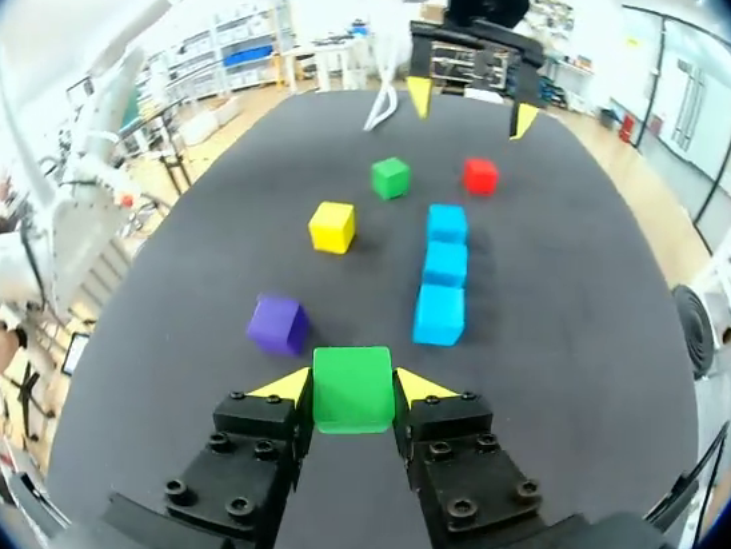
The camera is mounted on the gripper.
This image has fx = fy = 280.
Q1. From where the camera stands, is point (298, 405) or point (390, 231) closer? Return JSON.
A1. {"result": "point (298, 405)"}

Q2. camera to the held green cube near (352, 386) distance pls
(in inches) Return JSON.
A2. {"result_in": 3.7}

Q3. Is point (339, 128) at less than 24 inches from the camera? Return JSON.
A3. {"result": true}

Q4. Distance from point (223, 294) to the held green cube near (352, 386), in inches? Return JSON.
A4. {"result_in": 7.1}

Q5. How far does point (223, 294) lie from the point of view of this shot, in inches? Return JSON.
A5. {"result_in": 9.0}

